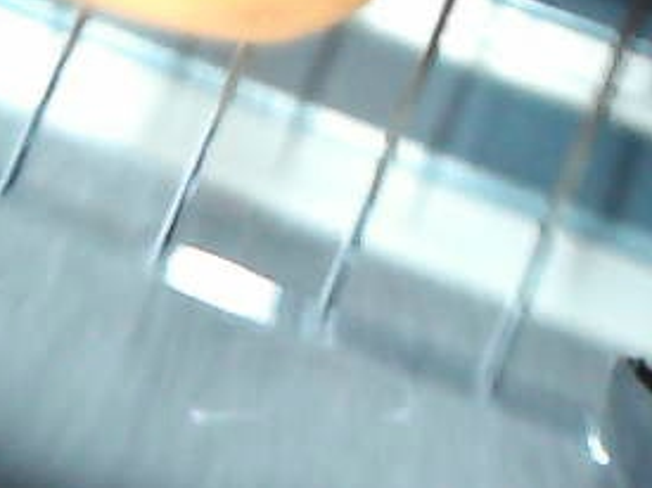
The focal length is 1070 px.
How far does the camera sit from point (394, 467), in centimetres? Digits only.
22.0
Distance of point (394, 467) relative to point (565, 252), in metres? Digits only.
0.055
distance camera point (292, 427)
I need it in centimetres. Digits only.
22.0
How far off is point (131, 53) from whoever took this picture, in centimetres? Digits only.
22.3
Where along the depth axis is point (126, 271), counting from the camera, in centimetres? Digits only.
22.2
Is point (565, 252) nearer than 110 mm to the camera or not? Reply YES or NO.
NO
